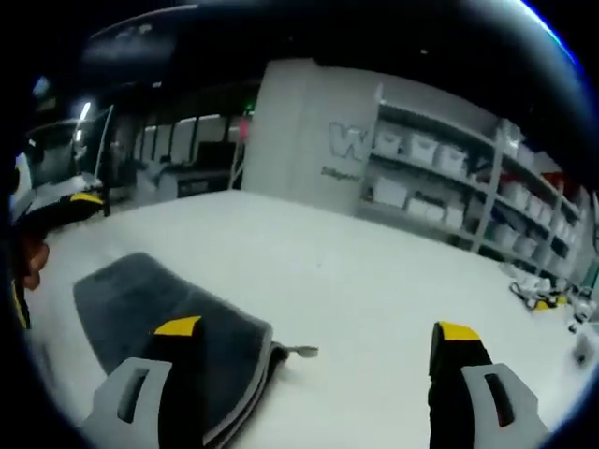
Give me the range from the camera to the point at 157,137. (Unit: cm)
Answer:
360.6 cm.
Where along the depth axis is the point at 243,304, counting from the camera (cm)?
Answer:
27.4 cm.
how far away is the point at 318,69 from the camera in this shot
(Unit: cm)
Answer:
213.4 cm.
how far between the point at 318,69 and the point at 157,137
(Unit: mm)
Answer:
4476 mm.
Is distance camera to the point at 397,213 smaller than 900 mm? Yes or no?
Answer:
No.
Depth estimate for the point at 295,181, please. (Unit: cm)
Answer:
268.8 cm.
